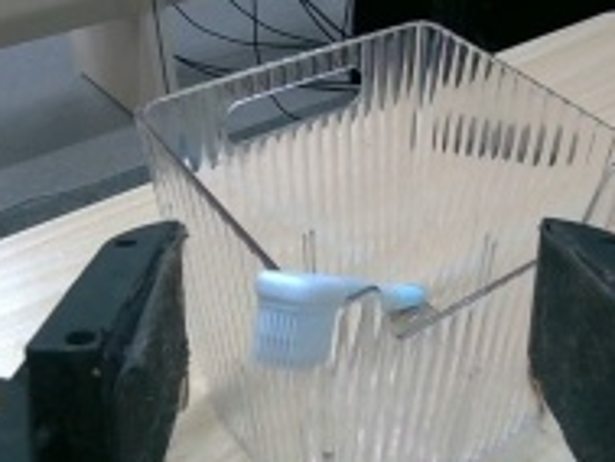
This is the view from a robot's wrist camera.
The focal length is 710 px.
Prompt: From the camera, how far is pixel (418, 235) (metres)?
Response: 0.271

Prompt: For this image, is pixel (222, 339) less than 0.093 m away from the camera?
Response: No.

